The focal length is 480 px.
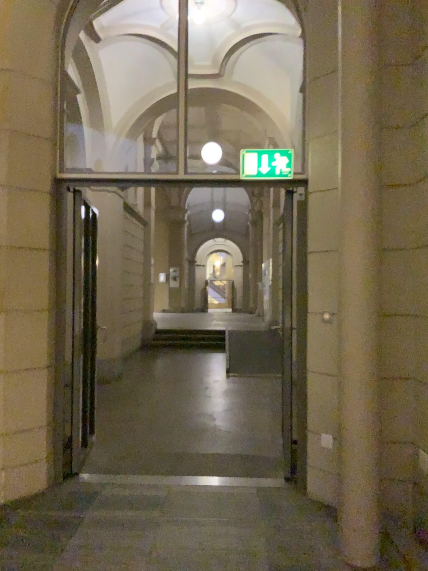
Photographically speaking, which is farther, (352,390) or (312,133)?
(312,133)

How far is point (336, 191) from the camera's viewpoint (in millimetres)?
2797

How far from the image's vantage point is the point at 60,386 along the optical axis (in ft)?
11.1

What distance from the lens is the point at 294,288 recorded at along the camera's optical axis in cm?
345

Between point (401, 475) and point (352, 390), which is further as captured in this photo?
point (401, 475)

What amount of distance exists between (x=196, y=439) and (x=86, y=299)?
60.7 inches

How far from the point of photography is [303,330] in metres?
3.47

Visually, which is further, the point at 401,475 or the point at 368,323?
the point at 401,475

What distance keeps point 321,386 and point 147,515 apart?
1345mm

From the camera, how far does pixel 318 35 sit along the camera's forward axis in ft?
10.7

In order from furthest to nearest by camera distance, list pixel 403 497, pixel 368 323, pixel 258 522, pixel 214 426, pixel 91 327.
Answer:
pixel 214 426
pixel 91 327
pixel 403 497
pixel 258 522
pixel 368 323

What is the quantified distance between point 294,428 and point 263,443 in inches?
28.1

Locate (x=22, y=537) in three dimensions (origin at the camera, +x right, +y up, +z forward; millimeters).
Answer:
(-1013, -1371, 2529)

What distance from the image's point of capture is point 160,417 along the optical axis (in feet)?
15.8

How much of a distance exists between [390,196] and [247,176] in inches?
37.6

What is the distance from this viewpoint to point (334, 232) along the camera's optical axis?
298cm

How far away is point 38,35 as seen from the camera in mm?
3201

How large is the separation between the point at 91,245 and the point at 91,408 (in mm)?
1357

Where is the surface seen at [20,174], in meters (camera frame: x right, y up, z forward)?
(-1.26, 0.69, 3.12)

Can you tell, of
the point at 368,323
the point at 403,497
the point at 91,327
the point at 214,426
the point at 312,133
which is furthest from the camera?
the point at 214,426

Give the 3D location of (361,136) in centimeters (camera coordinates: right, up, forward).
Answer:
(75, 72, 240)

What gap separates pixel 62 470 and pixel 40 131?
7.68ft

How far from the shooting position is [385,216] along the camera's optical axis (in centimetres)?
299
